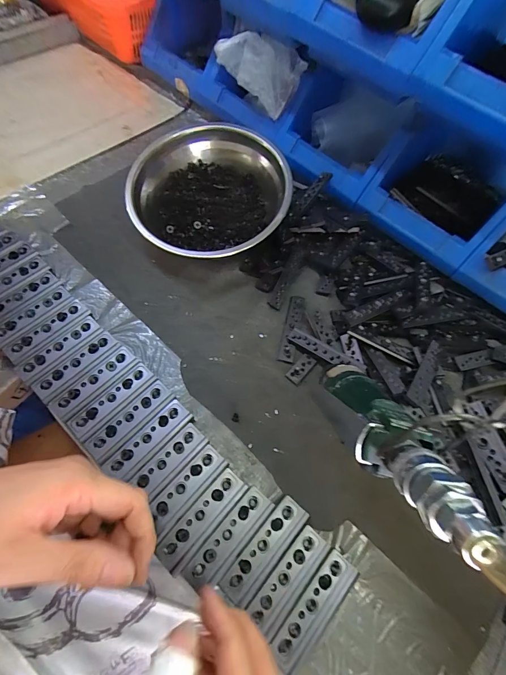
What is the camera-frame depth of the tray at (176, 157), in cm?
41.4
